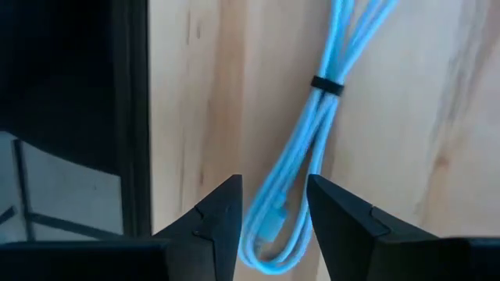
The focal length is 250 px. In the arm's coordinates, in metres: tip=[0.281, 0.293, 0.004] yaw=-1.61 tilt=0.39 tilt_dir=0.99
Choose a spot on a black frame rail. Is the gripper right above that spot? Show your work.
Black frame rail: at (133, 117)
Where the gripper would land: (281, 182)
Gap right in the picture ≈ -0.080 m
Gap up in the picture ≈ 0.027 m
Picture right, in the arm's axes = (cos(yaw), sin(yaw)) = (cos(-1.61), sin(-1.61)) = (-0.039, -0.999)
Picture up, in the arm's axes = (-sin(yaw), cos(yaw)) = (0.999, -0.039)
Move = gap right × picture right + gap up × picture up = -0.080 × (-0.039, -0.999) + 0.027 × (0.999, -0.039) = (0.030, 0.079) m
New position = tip + move = (0.281, 0.293) + (0.030, 0.079) = (0.311, 0.372) m
Distance to move = √(0.030² + 0.079²) = 0.085 m
Lined up (within 0.02 m)? 0.085 ≥ 0.02, so no
